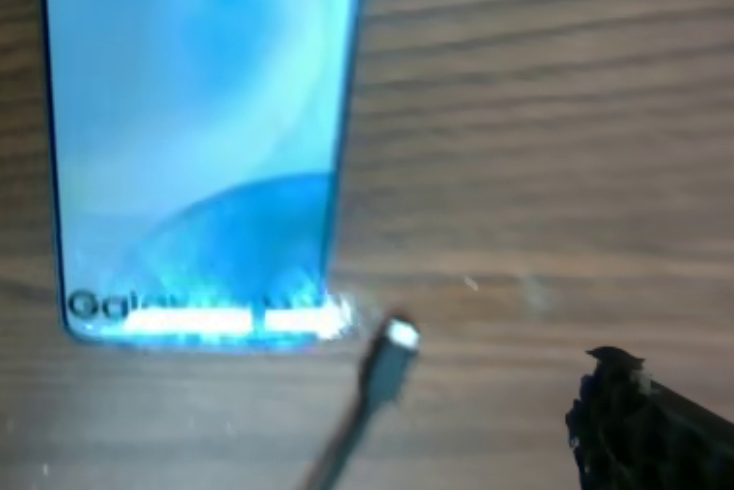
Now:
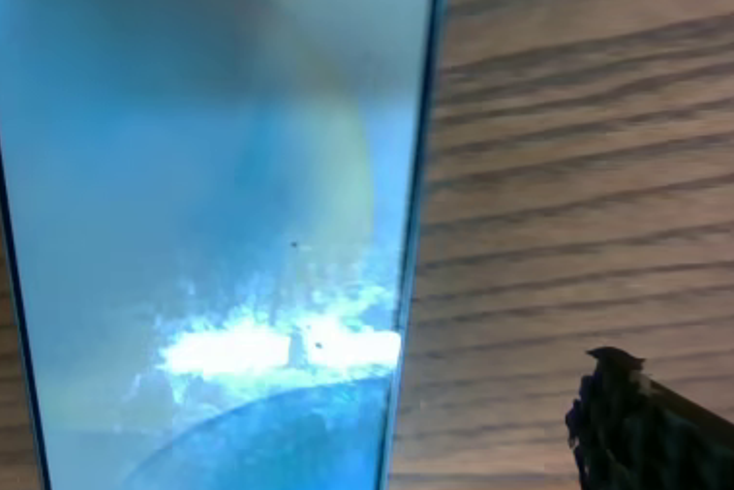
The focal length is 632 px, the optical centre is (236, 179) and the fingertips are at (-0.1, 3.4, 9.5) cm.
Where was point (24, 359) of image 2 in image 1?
[49, 146]
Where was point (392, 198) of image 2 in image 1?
[339, 18]
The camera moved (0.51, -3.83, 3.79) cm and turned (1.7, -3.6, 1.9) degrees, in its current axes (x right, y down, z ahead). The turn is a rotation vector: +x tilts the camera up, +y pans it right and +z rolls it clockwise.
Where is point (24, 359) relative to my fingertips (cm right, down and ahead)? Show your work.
Same point in image 1: (49, 146)
Lens distortion: small
With the camera's turn undone = (49, 146) rotated by (-1.7, 3.6, -1.9) degrees = (91, 171)
Shift in y = 171 - 359 = -188 px
Pixels from centre = 171 - 179 = -8 px
Depth = (focal length · move down - pixels from centre · move ahead) / shift = (632 · (-3.83) - (-8) · 3.79) / (-188) = (-2420.56 - (-30.32)) / (-188) = -2390.24 / (-188) = 12.7 cm
Right of the camera = (x - centre x) · depth / focal length = (24 - 236) · 12.7 / 632 = -4.3 cm
Down from the camera = (y - centre y) · depth / focal length = (359 - 179) · 12.7 / 632 = 3.6 cm
From the fingertips = (right, down, depth) - fingertips = (-4.3, 3.6, 12.7) - (-0.1, 3.4, 9.5) = (-4.2, 0.2, 3.2) cm
Would the fingertips close on that exact spot? no
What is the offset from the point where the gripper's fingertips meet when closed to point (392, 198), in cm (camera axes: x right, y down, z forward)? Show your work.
Same point in image 1: (339, 18)
Lens distortion: small
With the camera's turn undone = (339, 18) rotated by (-1.7, 3.6, -1.9) degrees = (374, 32)
Shift in y = 32 - 198 = -166 px
Pixels from centre = 32 - 179 = -147 px
Depth = (focal length · move down - pixels from centre · move ahead) / shift = (632 · (-3.83) - (-147) · 3.79) / (-166) = (-2420.56 - (-557.13)) / (-166) = -1863.43 / (-166) = 11.2 cm
Right of the camera = (x - centre x) · depth / focal length = (392 - 236) · 11.2 / 632 = 2.8 cm
Down from the camera = (y - centre y) · depth / focal length = (198 - 179) · 11.2 / 632 = 0.3 cm
From the fingertips = (right, down, depth) - fingertips = (2.8, 0.3, 11.2) - (-0.1, 3.4, 9.5) = (2.9, -3.1, 1.7) cm
Would the fingertips close on that exact spot? no
